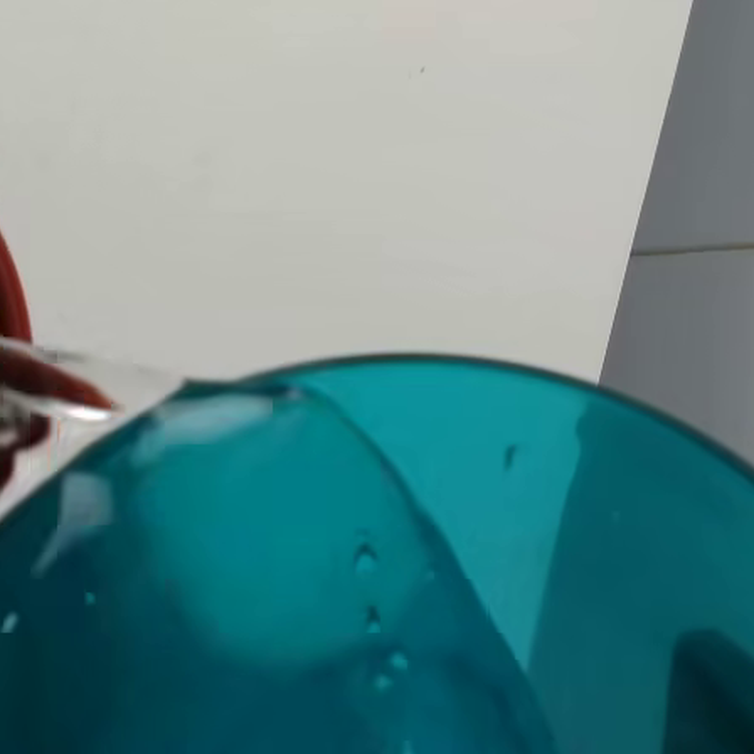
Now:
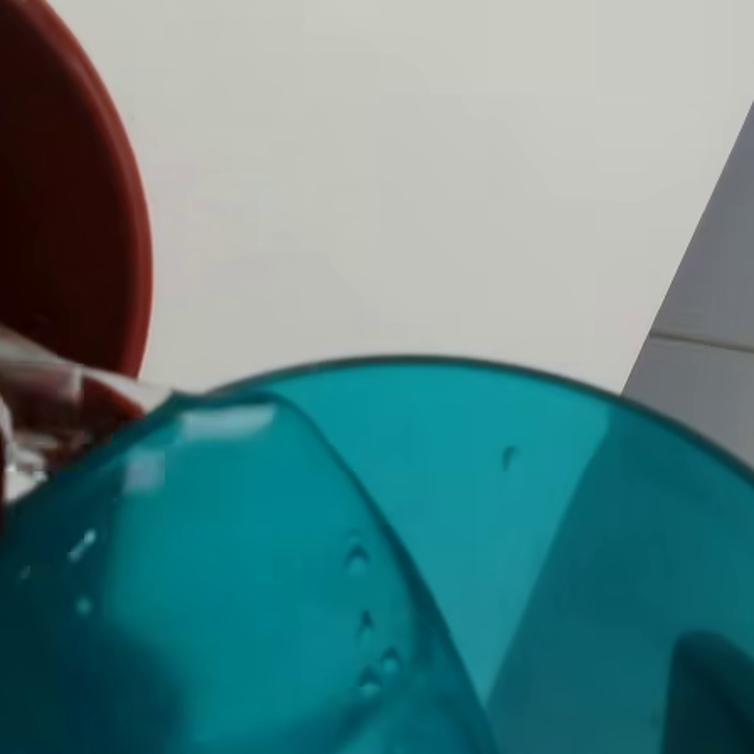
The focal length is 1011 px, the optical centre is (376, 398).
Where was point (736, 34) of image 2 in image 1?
out of view
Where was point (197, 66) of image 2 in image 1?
[87, 101]
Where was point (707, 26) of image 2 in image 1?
out of view
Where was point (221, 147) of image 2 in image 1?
[130, 171]
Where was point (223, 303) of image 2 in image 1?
[167, 318]
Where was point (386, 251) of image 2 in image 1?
[323, 234]
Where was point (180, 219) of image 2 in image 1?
[105, 248]
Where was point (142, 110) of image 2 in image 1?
[42, 154]
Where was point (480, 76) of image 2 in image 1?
[381, 46]
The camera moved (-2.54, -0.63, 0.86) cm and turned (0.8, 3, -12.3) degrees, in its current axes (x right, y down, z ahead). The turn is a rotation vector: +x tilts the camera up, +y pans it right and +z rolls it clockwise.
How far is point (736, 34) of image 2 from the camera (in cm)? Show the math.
Same point in image 1: out of view, so can't triangulate
Estimated depth: about 49.8 cm
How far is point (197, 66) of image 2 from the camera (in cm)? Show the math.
Same point in image 1: (87, 101)
Lens distortion: small
Without the rotation = (87, 101) rotated by (-0.8, -3, 12.3) degrees = (100, 51)
Disparity in x = 100 - 197 = -97 px
Pixels from centre = 100 - 376 = -276 px
Depth = (focal length * move right - pixels from centre * move ahead) / disparity = (1011 * (-2.54) - (-276) * 0.86) / (-97) = (-2567.94 - (-237.36)) / (-97) = -2330.58 / (-97) = 24.0 cm
